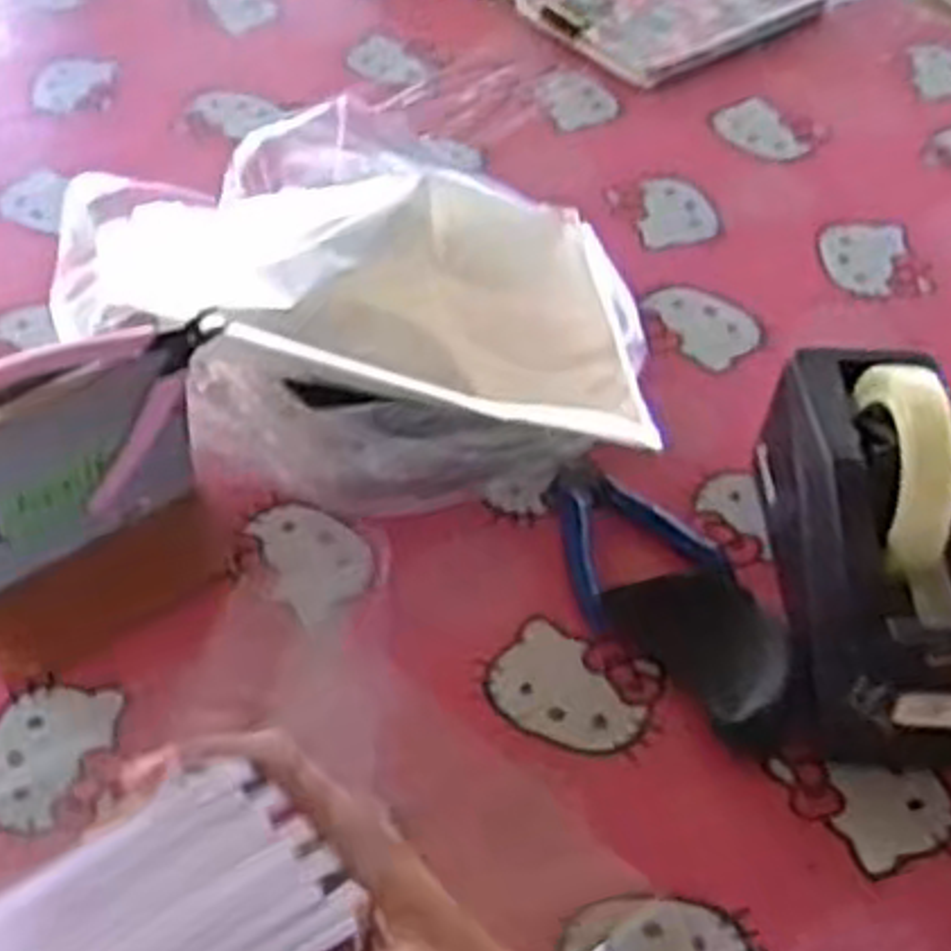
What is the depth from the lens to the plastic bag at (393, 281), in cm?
84.7
